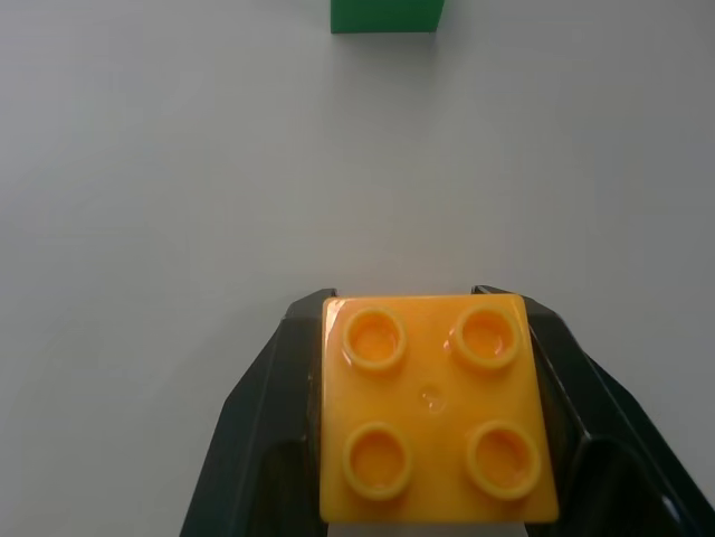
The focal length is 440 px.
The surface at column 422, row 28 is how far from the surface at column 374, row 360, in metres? about 0.108 m
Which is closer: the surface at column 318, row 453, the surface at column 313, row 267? the surface at column 318, row 453
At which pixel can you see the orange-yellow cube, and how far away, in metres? column 432, row 408, 0.066 m
